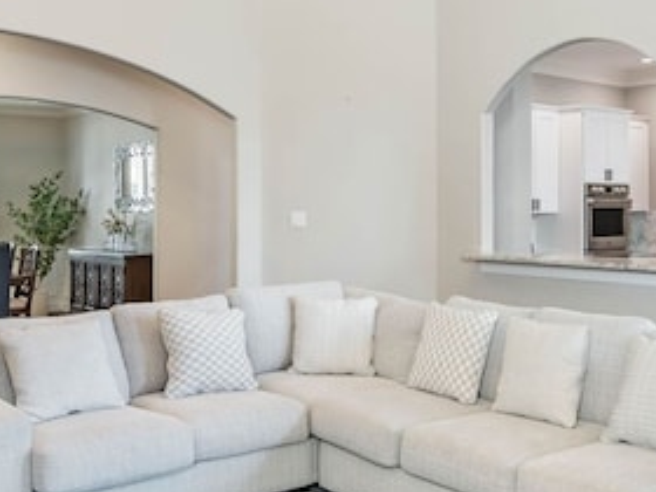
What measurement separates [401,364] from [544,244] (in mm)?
4380

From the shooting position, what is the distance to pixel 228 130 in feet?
24.5

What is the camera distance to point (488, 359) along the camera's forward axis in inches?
162

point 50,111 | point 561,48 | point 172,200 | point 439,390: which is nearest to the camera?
point 439,390

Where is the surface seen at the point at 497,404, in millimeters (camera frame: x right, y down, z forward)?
(760, 700, 3860)

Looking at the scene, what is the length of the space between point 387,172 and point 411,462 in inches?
128

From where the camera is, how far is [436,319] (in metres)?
4.35

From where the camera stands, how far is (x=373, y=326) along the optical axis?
4.83 metres

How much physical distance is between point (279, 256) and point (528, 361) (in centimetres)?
313

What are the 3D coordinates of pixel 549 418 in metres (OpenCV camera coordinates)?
(0.93, 0.72, 3.62)

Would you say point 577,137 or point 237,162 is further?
point 577,137

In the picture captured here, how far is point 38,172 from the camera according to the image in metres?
12.3

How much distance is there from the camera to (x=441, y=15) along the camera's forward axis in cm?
640

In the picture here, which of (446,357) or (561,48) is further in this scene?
(561,48)

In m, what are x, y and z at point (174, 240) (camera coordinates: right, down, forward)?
(-1.35, -0.06, 8.13)

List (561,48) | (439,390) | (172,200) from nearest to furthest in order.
(439,390) < (561,48) < (172,200)

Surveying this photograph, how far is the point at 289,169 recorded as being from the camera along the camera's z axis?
21.6 feet

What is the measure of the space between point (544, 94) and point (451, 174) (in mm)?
2920

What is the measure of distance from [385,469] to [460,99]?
3244 mm

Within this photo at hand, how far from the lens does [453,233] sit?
641 cm

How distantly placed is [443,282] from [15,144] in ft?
25.1

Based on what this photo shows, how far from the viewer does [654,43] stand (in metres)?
4.94
